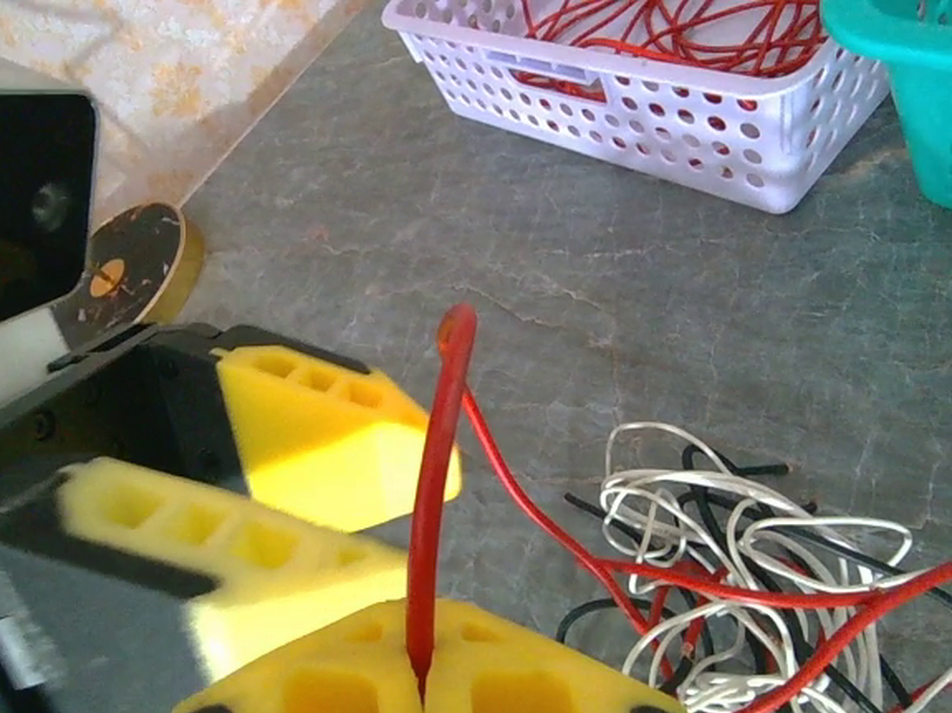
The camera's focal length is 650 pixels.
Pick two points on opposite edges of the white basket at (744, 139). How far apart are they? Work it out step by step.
Physical span ≈ 23.3 cm
Edges: (434, 78), (853, 134)
Span in pixels = √((853 − 434)² + (134 − 78)²) = 423 px
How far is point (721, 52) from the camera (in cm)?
34.3
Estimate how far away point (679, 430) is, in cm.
27.0
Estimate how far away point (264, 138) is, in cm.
53.8
